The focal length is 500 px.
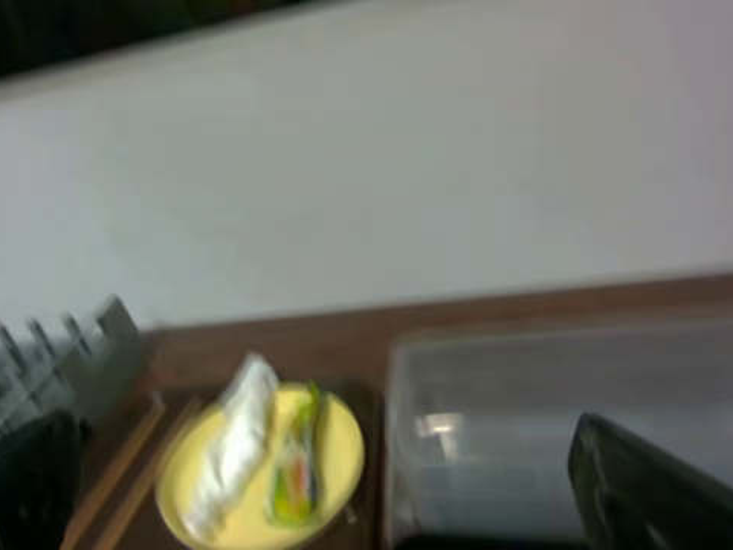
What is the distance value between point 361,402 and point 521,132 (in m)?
0.347

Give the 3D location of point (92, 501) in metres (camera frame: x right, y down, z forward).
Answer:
(-0.255, 0.211, 0.436)

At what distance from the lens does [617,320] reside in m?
0.571

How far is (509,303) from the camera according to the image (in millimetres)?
632

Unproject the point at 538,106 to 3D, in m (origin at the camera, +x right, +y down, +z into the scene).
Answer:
(0.186, -0.185, 0.559)

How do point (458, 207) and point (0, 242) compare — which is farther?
point (0, 242)

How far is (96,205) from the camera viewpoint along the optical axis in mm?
643

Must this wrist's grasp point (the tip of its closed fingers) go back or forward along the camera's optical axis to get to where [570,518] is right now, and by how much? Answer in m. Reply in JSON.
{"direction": "forward", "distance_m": 0.254}

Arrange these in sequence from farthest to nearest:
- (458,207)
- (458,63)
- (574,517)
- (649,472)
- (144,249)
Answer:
(144,249), (458,207), (458,63), (574,517), (649,472)

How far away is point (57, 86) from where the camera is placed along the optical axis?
57.7 centimetres

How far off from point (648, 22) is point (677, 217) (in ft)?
0.722

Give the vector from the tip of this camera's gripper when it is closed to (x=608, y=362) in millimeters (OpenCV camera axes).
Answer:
(203, 36, 323)

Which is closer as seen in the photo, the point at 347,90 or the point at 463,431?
the point at 463,431

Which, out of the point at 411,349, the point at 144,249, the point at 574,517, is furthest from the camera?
the point at 144,249

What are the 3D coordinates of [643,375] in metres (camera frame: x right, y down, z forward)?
(0.222, 0.081, 0.420)

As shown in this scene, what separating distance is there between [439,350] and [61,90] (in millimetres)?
551

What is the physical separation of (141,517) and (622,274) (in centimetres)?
59.8

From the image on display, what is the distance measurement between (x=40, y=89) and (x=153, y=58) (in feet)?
0.524

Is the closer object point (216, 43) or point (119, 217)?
point (216, 43)

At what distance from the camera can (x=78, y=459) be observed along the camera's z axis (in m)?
0.090

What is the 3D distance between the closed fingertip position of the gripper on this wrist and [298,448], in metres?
0.371

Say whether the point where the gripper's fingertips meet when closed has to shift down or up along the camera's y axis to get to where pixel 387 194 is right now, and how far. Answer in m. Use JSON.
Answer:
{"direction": "up", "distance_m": 0.133}

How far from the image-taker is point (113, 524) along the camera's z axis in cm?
41.1

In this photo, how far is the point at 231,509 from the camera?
0.410m

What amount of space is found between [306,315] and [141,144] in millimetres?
311

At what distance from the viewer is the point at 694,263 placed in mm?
630

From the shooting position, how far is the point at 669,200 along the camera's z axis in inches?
23.53
